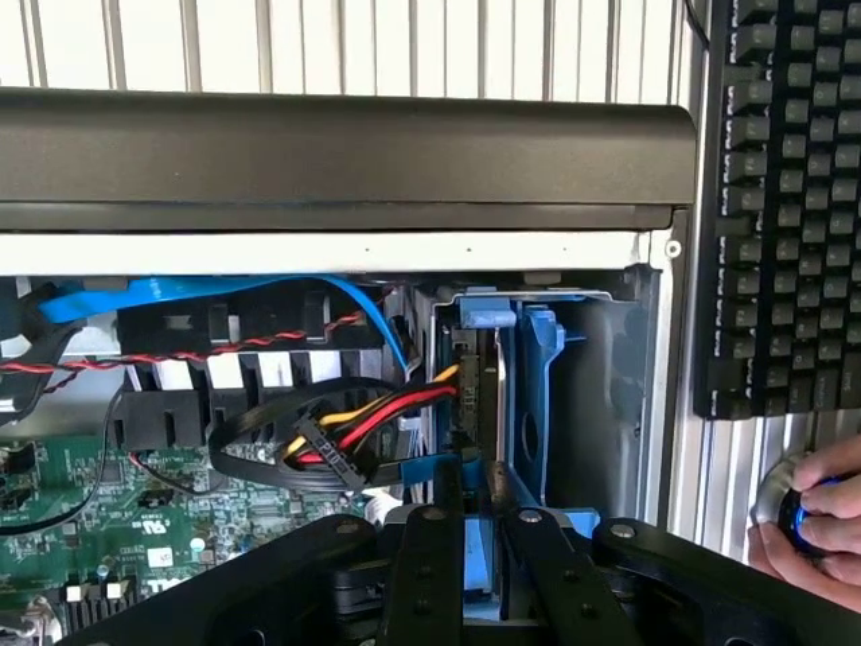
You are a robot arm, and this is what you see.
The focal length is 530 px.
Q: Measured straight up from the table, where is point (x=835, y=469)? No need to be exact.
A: ~51 mm
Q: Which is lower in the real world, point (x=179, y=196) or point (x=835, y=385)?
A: point (x=835, y=385)
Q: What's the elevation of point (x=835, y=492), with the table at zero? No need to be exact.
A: ~59 mm
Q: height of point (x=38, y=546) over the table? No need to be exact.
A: ~25 mm
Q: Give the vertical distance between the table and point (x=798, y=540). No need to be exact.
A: ~31 mm
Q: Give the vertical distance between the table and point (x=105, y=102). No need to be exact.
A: ~171 mm
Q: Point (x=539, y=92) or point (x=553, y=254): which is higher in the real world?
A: point (x=553, y=254)
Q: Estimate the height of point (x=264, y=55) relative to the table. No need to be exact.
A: ~0 mm
